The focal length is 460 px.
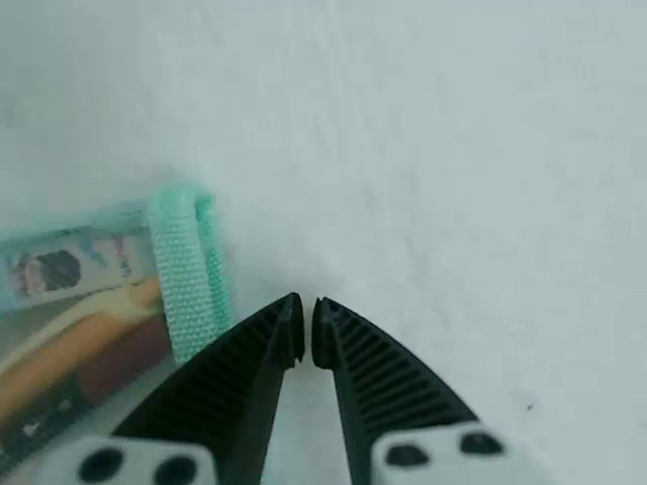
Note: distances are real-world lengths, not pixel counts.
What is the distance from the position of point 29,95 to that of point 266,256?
9.3 cm

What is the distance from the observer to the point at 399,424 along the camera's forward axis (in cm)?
8.6

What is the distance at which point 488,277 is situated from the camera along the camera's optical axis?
15.6 centimetres

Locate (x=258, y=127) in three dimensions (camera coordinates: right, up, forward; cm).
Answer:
(-2.0, 3.5, 15.0)

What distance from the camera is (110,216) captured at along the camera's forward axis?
14.8 cm

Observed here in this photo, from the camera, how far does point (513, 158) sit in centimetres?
15.4

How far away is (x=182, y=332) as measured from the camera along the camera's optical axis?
0.13m

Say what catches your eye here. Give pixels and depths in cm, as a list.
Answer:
- stationery (82,349): 13.1 cm

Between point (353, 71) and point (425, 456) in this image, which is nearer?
point (425, 456)

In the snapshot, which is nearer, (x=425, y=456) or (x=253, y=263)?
(x=425, y=456)

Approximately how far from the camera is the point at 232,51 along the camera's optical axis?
0.15 meters

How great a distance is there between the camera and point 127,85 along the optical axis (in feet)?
0.49

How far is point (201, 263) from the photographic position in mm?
133

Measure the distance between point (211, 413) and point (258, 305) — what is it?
0.07 m

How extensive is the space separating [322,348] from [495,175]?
3.27 inches

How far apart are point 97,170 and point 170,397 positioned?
91 mm

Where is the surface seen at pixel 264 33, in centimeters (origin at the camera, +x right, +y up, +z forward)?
(-1.7, 6.5, 14.8)
